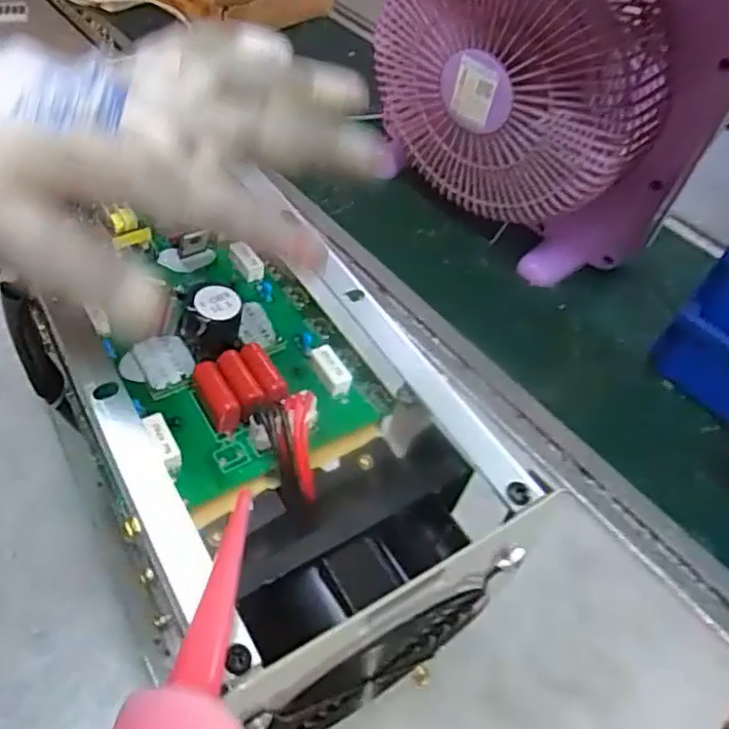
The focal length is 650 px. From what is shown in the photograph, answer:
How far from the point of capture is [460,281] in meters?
0.642

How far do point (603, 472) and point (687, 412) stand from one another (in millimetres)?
108

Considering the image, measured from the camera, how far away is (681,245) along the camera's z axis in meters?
0.731

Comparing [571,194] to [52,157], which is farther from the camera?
[571,194]

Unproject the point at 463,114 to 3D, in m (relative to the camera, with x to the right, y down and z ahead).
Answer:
(0.085, -0.224, 0.577)

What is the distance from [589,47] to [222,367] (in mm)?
383

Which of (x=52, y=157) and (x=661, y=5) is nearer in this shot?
(x=52, y=157)

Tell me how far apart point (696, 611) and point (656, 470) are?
0.121 meters

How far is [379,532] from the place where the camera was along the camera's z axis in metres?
0.245

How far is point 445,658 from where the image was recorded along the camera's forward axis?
0.429m

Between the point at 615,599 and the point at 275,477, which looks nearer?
the point at 275,477

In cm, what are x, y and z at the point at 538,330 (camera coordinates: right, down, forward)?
(15.3, -3.5, 61.9)

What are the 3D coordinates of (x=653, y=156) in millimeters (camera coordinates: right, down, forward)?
(233, -174, 560)

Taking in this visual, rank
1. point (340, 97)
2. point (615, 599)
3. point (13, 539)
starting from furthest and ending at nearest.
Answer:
point (615, 599) → point (13, 539) → point (340, 97)

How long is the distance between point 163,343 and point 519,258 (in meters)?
0.450

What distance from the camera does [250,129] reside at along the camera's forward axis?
21.3 cm

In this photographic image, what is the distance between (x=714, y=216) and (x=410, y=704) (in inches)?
24.94

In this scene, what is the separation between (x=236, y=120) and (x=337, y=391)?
0.126m

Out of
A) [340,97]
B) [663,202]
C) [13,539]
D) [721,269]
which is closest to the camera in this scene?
[340,97]

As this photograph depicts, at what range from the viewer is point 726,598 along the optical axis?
19.55 inches

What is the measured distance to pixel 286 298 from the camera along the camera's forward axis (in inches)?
12.82

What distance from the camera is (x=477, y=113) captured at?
56.7 centimetres

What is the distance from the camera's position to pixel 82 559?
0.412 meters
